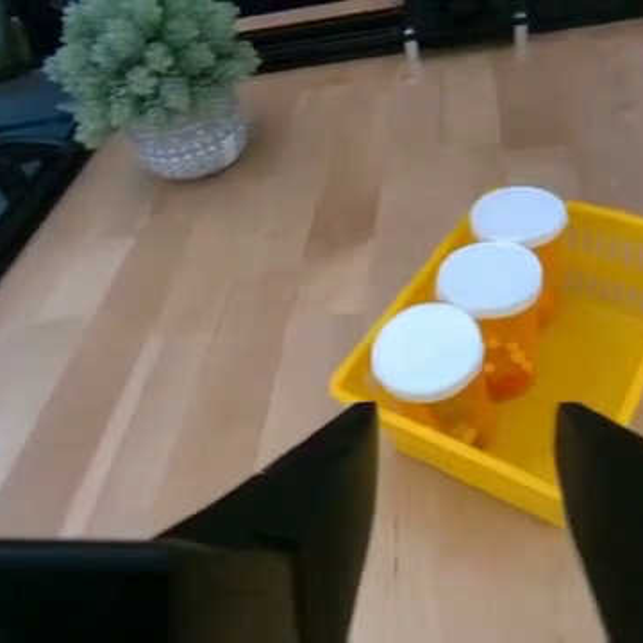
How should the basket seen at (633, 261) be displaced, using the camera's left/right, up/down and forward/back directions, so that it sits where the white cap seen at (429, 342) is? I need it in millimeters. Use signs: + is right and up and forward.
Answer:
-103, -38, -64
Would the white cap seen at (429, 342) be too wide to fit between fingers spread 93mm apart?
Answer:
No
